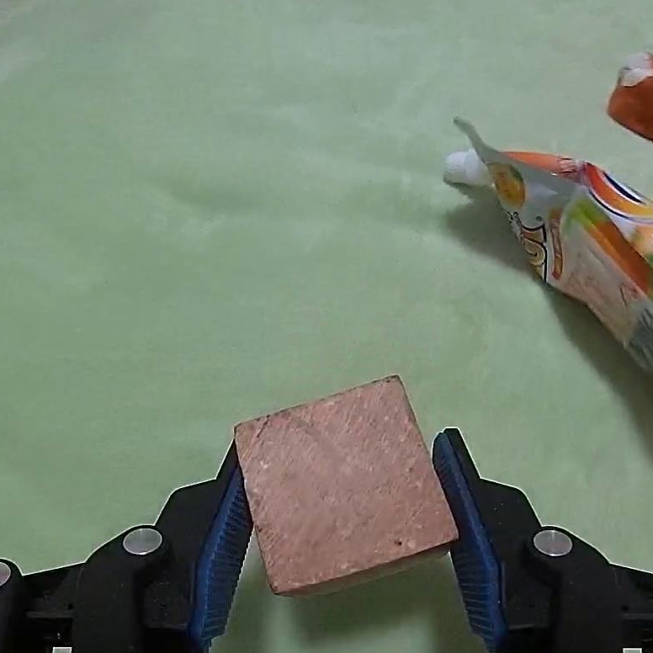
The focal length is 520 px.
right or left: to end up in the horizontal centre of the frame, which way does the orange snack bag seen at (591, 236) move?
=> left
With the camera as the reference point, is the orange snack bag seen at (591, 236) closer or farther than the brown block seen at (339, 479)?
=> farther
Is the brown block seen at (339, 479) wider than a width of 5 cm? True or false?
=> false
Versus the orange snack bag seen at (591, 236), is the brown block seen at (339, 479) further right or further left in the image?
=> left
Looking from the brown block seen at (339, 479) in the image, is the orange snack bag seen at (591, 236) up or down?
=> up
